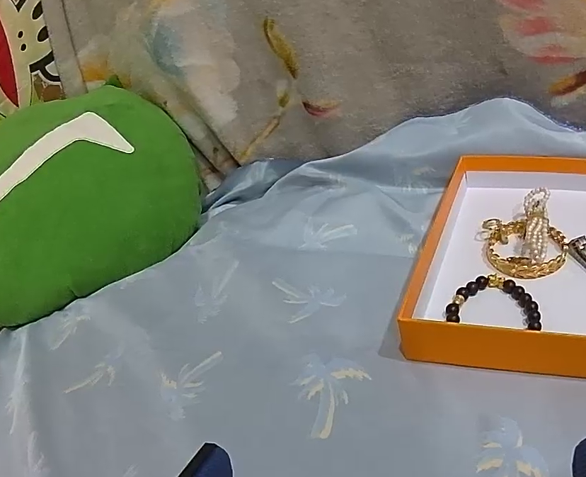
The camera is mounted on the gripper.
the surface at x=564, y=268 camera distance: 24 centimeters
which farther the surface at x=422, y=300 or the surface at x=124, y=251: the surface at x=124, y=251
the surface at x=564, y=268 / the surface at x=422, y=300 distance: 10 centimeters
the surface at x=465, y=9 camera depth: 34 centimeters
the surface at x=525, y=431 ↔ the surface at x=124, y=251 distance: 39 centimeters
